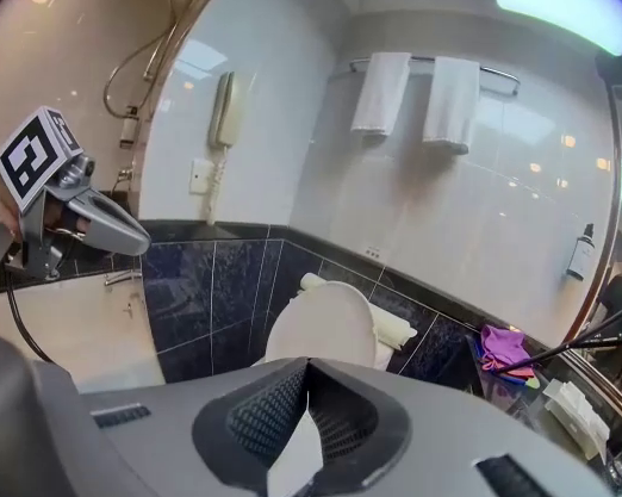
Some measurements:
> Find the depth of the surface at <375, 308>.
Roughly 57.3 centimetres.
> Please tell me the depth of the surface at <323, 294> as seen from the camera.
Roughly 50.9 centimetres.
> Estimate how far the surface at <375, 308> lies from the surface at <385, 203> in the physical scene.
Roughly 35.7 centimetres.
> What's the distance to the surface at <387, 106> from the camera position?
Roughly 46.0 centimetres.
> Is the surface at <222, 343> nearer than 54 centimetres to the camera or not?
No.
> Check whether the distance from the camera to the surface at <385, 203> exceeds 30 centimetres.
Yes.
